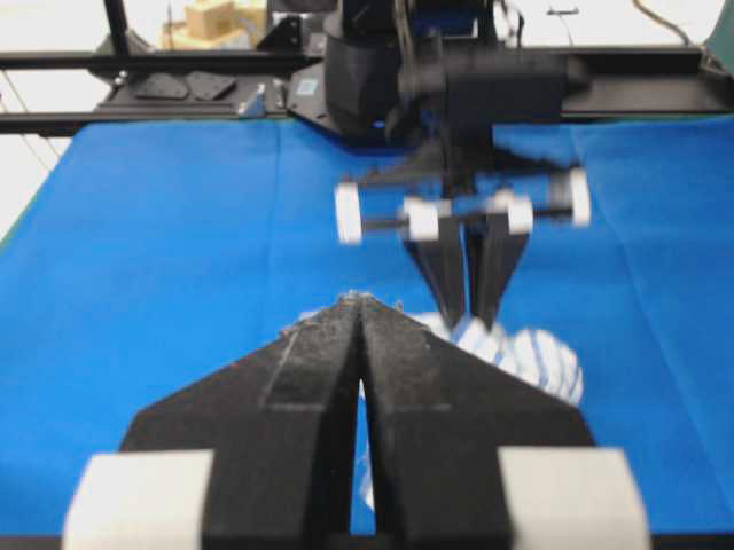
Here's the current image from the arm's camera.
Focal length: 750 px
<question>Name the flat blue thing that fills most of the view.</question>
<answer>It is a blue covering, like a cloth or mat, spread over a work surface.</answer>
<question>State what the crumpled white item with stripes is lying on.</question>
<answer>The crumpled white striped item is lying on the blue surface.</answer>
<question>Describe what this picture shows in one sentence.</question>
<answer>A black gripper with white tips points down over a table with a blue covering and a white striped item on it, while a blurry black robot arm or gripper reaches in from the far side.</answer>
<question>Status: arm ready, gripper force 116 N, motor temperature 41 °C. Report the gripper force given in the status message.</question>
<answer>The gripper force is 116 N.</answer>
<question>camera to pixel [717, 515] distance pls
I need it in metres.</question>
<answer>0.414 m or so.</answer>
